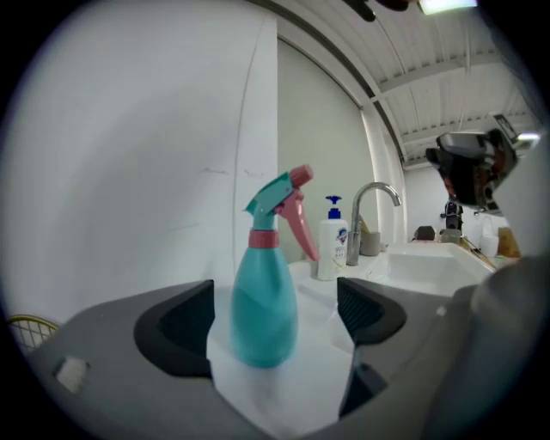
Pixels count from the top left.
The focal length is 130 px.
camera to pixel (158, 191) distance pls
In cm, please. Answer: ~16.6 cm
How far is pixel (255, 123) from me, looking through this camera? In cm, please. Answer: ~26.4 cm
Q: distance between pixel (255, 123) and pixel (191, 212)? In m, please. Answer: ~0.245 m
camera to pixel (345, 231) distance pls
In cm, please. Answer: ~29.5 cm
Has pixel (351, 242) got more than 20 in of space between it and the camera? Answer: No
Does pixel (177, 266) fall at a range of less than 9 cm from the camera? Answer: No
